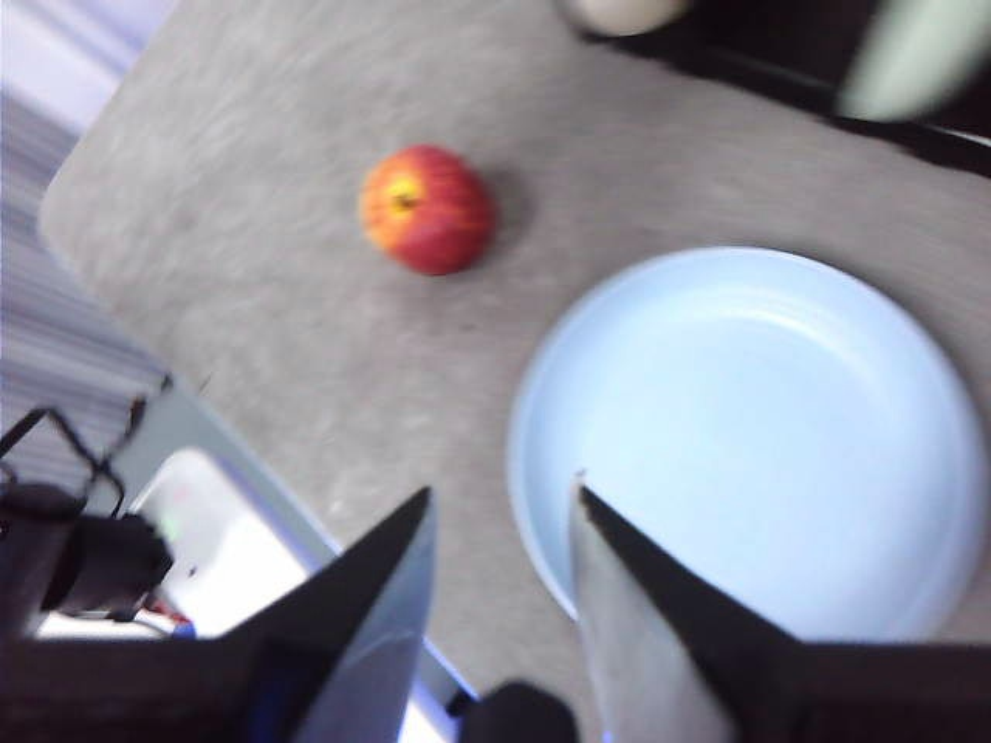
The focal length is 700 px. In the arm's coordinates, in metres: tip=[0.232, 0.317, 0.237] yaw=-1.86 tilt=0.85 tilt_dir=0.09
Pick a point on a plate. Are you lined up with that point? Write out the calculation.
Plate: at (751, 403)
Where the gripper would land, going straight down: (688, 598)
Offset right in the picture ≈ 0.040 m
Offset up in the picture ≈ 0.088 m
Picture right, in the arm's axes = (cos(yaw), sin(yaw)) = (cos(-1.86), sin(-1.86)) = (-0.285, -0.958)
Picture up, in the arm's axes = (-sin(yaw), cos(yaw)) = (0.958, -0.285)
Move = offset right * picture right + offset up * picture up = 0.040 * (-0.285, -0.958) + 0.088 * (0.958, -0.285) = (0.073, -0.063) m
Goal = tip + move = (0.232, 0.317) + (0.073, -0.063) = (0.305, 0.254) m
Length of the move = sqrt(0.073^2 + (-0.063)^2) = 0.096 m
Lined up (within 0.02 m)? 0.096 >= 0.02, so no
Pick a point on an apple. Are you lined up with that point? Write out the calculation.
Apple: at (425, 208)
Where the gripper would land, going straight down: (688, 598)
Offset right in the picture ≈ -0.112 m
Offset up in the picture ≈ 0.199 m
Picture right, in the arm's axes = (cos(yaw), sin(yaw)) = (cos(-1.86), sin(-1.86)) = (-0.285, -0.958)
Picture up, in the arm's axes = (-sin(yaw), cos(yaw)) = (0.958, -0.285)
Move = offset right * picture right + offset up * picture up = -0.112 * (-0.285, -0.958) + 0.199 * (0.958, -0.285) = (0.223, 0.051) m
Goal = tip + move = (0.232, 0.317) + (0.223, 0.051) = (0.455, 0.368) m
Length of the move = sqrt(0.223^2 + 0.051^2) = 0.229 m
Lined up (within 0.02 m)? 0.229 >= 0.02, so no
